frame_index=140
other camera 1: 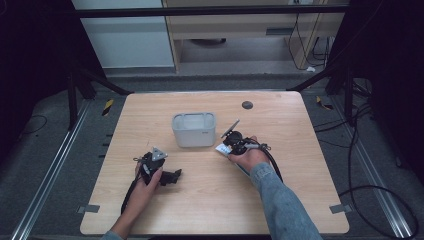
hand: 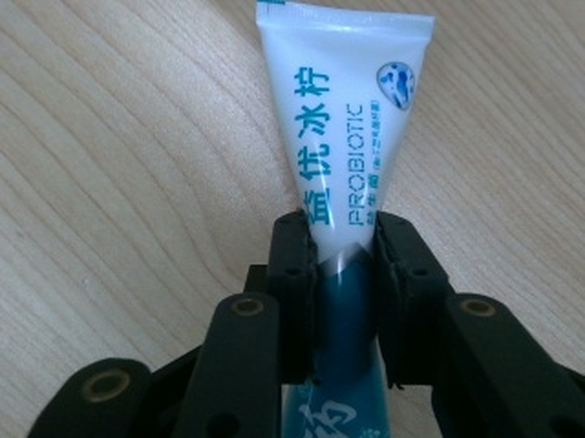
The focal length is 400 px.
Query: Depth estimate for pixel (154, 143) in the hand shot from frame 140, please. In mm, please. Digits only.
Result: 123
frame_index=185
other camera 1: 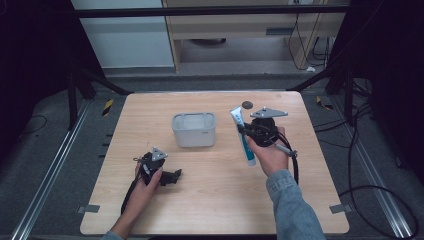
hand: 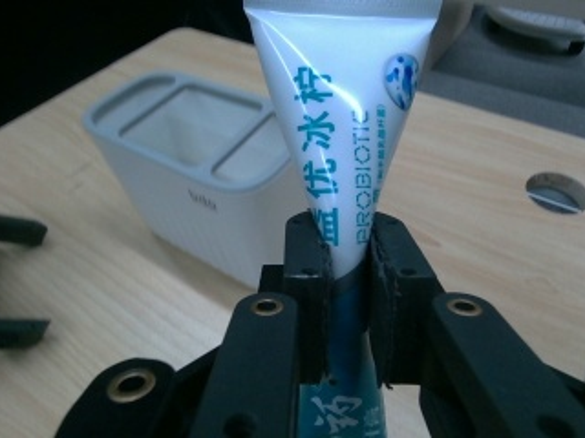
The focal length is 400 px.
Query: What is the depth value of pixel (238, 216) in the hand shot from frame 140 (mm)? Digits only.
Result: 120
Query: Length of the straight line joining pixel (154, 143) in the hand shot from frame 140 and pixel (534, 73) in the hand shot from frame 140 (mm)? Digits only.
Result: 118
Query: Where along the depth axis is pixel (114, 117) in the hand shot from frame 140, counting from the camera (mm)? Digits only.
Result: 124
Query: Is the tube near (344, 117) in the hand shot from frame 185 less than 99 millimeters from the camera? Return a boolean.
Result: true
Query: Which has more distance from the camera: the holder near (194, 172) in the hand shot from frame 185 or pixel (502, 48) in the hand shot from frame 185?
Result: pixel (502, 48) in the hand shot from frame 185
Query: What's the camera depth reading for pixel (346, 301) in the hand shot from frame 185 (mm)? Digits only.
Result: 91
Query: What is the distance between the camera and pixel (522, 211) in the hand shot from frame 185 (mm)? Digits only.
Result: 319
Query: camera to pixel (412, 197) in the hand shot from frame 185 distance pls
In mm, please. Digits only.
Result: 339
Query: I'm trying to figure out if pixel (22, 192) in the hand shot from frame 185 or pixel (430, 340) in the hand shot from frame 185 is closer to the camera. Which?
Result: pixel (430, 340) in the hand shot from frame 185
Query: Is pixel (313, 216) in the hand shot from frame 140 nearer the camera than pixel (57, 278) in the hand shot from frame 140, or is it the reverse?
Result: pixel (313, 216) in the hand shot from frame 140
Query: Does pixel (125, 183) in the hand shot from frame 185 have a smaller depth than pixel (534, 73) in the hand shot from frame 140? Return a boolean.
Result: false
